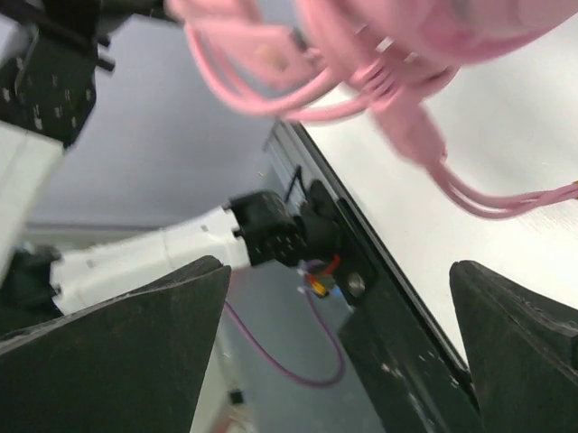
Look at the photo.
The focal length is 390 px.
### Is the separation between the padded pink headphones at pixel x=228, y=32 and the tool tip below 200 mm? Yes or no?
Yes.

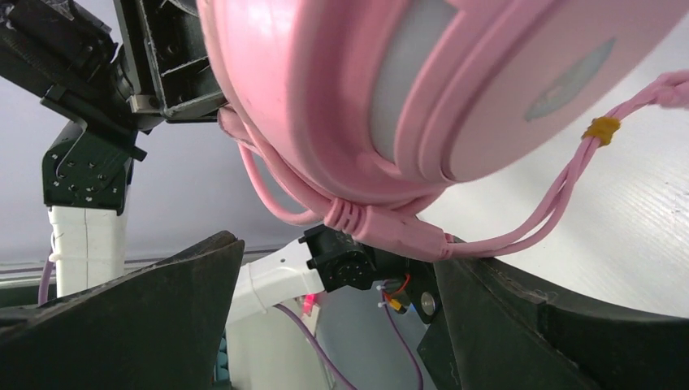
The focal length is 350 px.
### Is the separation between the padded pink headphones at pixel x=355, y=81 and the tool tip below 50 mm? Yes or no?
No.

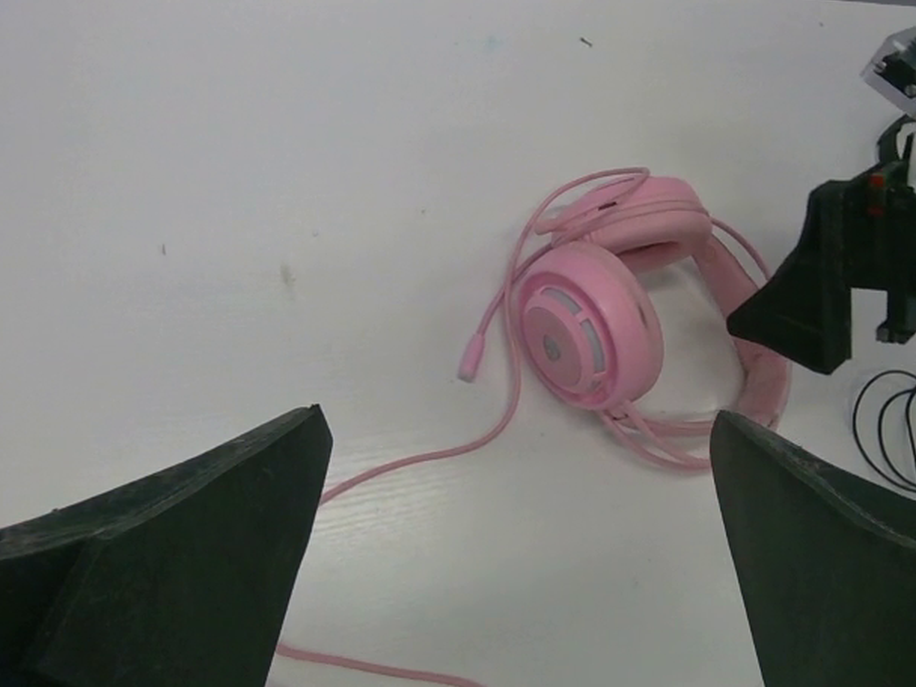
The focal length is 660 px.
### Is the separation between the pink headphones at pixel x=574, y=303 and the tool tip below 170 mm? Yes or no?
No.

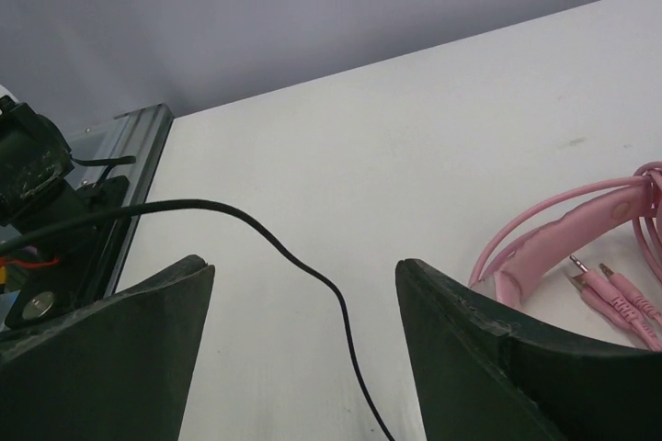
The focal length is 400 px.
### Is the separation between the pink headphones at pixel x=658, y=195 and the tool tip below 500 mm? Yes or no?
Yes.

